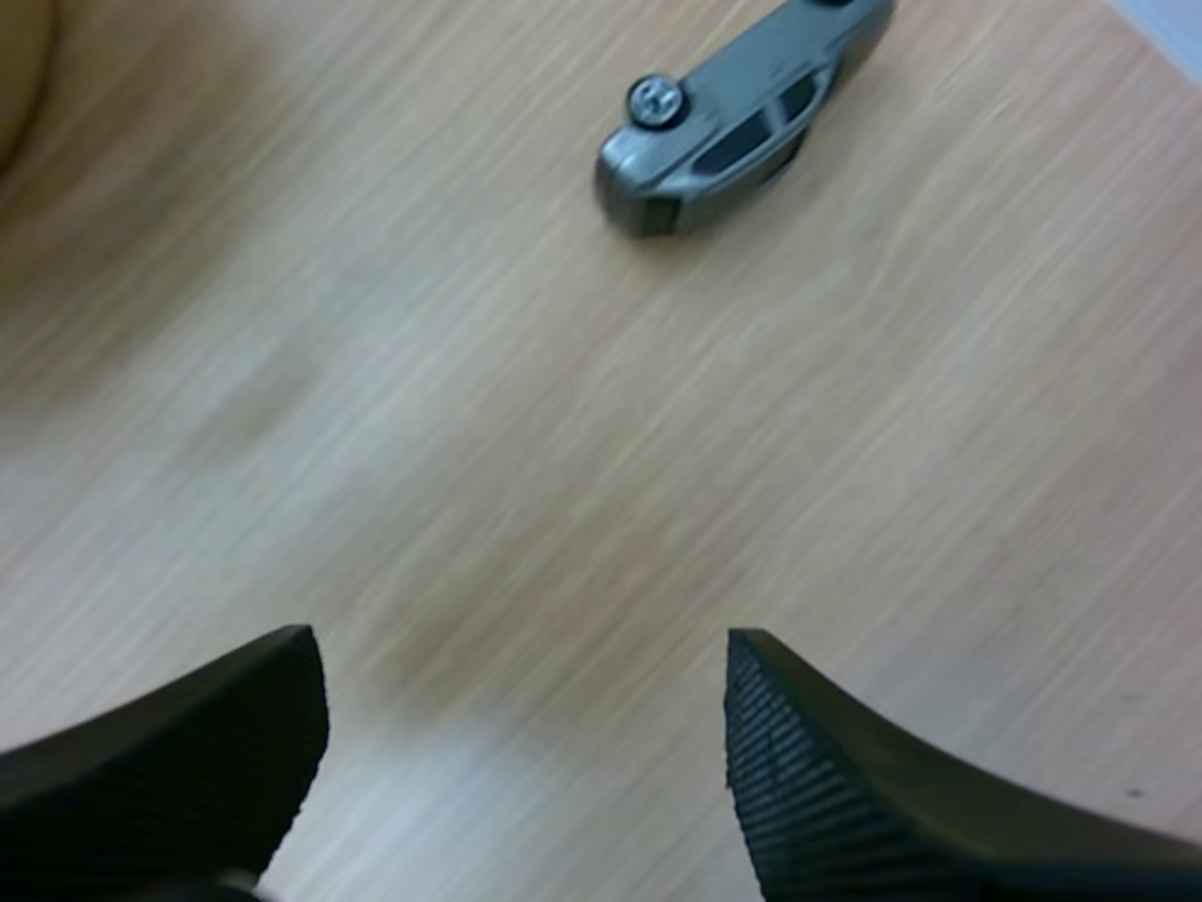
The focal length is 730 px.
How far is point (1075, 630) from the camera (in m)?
0.146
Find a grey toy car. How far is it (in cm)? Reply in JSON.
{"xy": [742, 117], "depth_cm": 13.1}
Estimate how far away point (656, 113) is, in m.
0.130
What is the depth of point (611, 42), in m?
0.152
